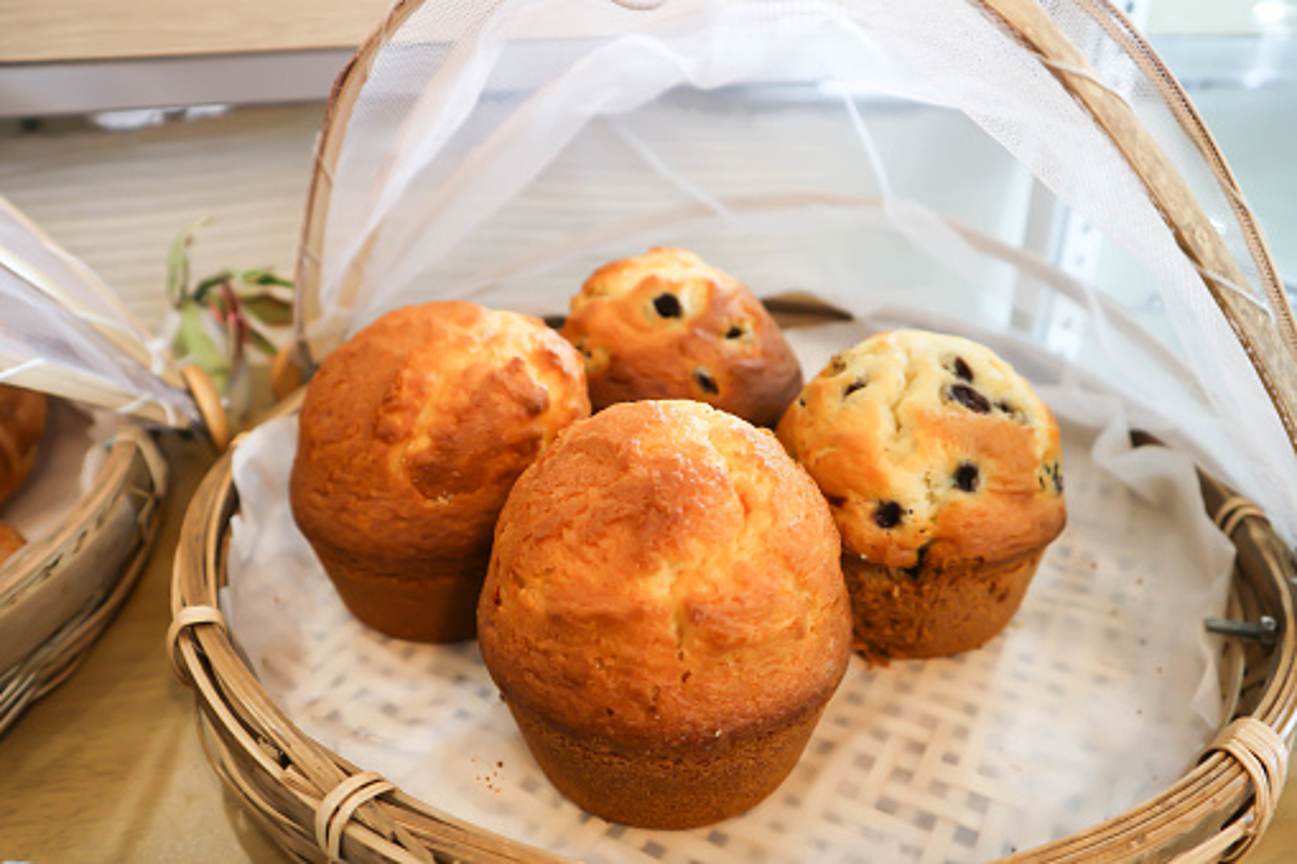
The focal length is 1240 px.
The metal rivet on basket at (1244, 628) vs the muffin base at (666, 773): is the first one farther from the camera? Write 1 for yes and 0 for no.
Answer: 1
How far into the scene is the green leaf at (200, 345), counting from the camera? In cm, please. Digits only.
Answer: 40.6
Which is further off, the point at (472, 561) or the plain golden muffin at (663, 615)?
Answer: point at (472, 561)
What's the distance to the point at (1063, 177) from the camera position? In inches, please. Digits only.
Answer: 9.8
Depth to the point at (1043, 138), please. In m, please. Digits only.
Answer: 0.247
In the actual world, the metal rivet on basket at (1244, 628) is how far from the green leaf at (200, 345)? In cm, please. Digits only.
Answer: 31.9
